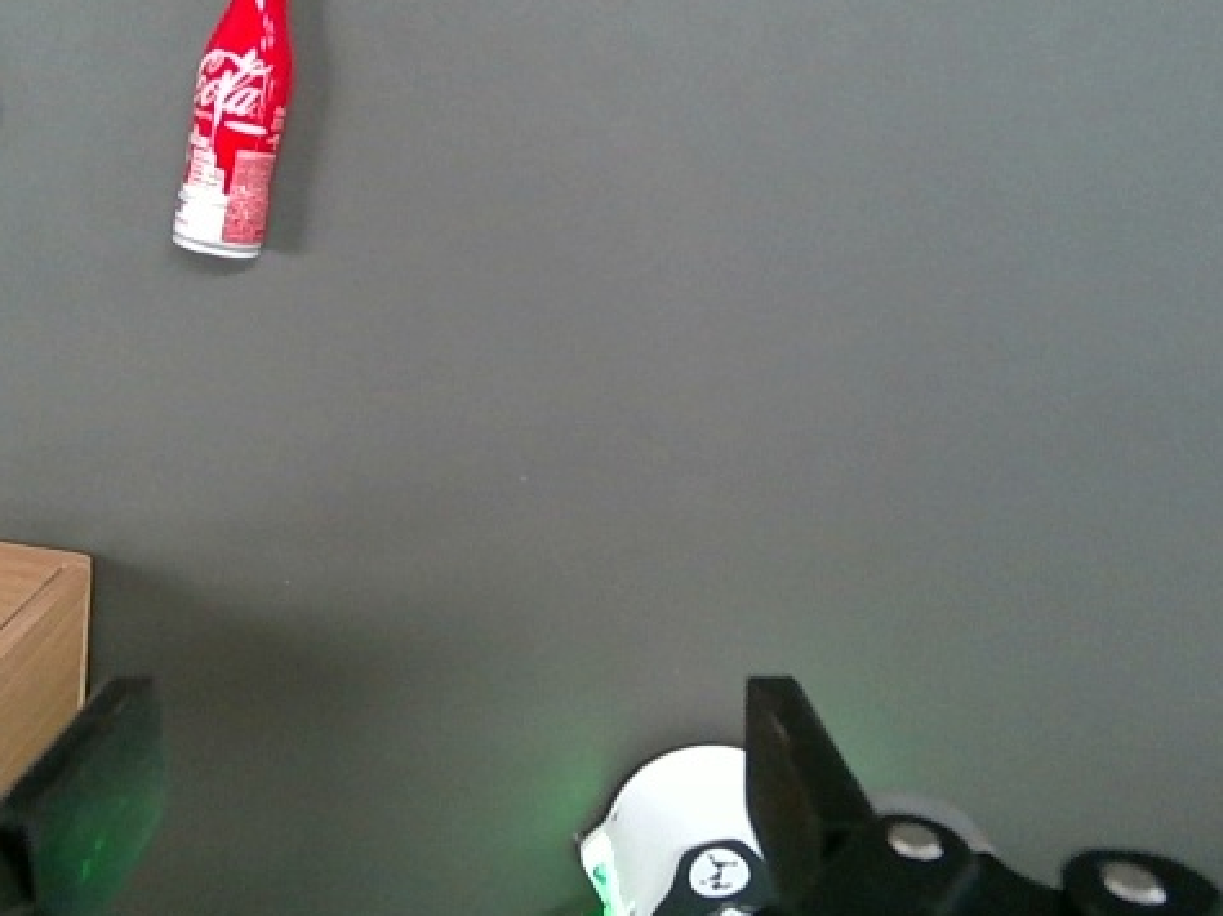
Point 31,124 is 0.0 cm above the table.
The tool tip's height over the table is 48.4 cm.
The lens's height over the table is 62.3 cm.
